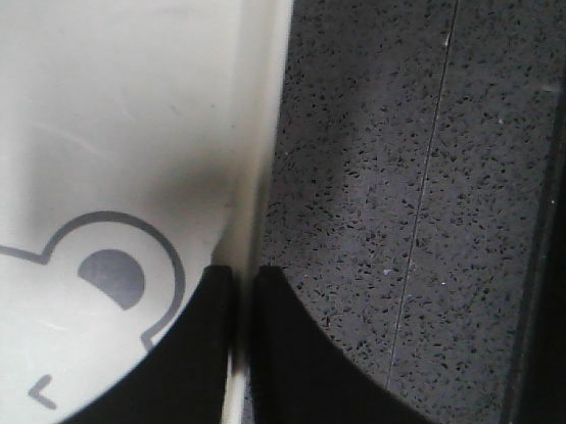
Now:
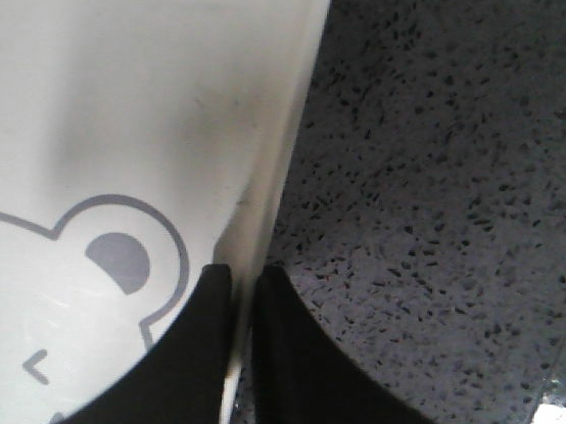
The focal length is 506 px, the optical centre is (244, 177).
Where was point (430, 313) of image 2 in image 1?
[334, 232]
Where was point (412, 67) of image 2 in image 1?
[304, 94]
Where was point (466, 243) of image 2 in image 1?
[348, 188]
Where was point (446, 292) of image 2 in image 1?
[342, 218]
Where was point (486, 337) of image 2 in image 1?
[369, 243]
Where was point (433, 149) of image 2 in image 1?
[322, 136]
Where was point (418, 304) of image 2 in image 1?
[326, 227]
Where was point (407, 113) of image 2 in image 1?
[304, 118]
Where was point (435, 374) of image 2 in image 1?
[343, 270]
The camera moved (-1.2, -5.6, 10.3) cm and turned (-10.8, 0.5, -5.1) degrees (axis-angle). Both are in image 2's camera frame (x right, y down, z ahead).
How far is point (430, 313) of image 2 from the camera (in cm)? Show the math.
Match in image 1: (334, 232)
Lens distortion: small
Without the rotation = (334, 232) rotated by (10.8, -0.5, 5.1) degrees = (328, 144)
Shift in y = 144 - 313 = -169 px
Pixels from centre = 144 - 177 = -33 px
Depth = (focal length × move down - pixels from centre × move ahead) / shift = (506 × (-5.6) - (-33) × 10.3) / (-169) = (-2833.6 - (-339.9)) / (-169) = -2493.7 / (-169) = 14.8 cm
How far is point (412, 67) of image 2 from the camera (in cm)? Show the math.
Match in image 1: (304, 94)
Lens distortion: small
Without the rotation = (304, 94) rotated by (10.8, -0.5, 5.1) degrees = (314, -2)
Shift in x = 314 - 412 = -98 px
Pixels from centre = 314 - 244 = 70 px
Depth = (focal length × move right - pixels from centre × move ahead) / shift = (506 × (-1.2) - 70 × 10.3) / (-98) = (-607.2 - 721) / (-98) = -1328.2 / (-98) = 13.6 cm
